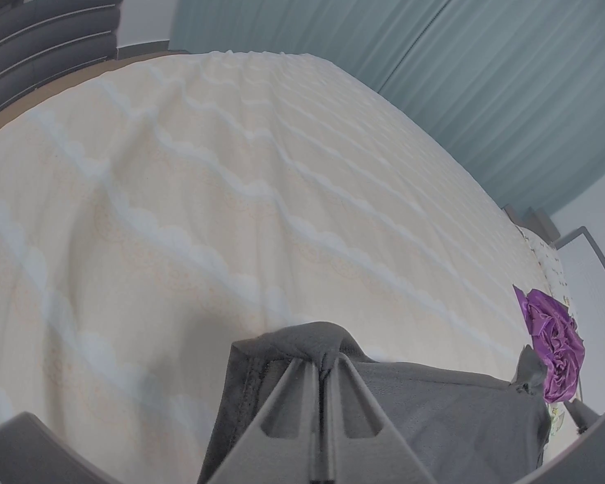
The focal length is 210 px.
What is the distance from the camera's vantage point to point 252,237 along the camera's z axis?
150 millimetres

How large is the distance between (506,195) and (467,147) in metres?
0.578

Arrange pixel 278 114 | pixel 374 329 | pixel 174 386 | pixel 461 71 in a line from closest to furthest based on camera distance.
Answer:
1. pixel 174 386
2. pixel 374 329
3. pixel 278 114
4. pixel 461 71

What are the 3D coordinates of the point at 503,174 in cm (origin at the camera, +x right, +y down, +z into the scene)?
(144.9, -50.3, 112.6)

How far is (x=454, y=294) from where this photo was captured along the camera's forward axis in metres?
0.227

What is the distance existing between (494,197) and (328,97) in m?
1.681

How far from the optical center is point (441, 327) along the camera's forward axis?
0.610 ft

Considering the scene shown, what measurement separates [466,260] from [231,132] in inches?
15.52

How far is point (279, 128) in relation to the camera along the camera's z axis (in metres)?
0.250

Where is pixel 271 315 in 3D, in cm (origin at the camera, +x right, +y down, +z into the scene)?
(-1.9, 4.4, 12.5)

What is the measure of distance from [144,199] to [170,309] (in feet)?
0.260

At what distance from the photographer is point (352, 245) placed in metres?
0.191

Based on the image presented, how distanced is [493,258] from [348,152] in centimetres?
43.5

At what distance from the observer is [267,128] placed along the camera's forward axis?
0.234 meters

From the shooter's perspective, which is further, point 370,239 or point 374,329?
point 370,239

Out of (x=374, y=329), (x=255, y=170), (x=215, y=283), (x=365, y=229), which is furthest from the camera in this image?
(x=365, y=229)

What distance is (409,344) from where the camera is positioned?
0.157 meters

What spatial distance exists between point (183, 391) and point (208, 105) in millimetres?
273

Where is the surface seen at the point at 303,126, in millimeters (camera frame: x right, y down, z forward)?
(0, -167, 286)

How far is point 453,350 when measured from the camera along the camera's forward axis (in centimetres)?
17.6

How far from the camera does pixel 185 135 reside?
6.95 inches

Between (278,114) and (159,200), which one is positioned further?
(278,114)

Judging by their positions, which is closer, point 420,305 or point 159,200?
point 159,200
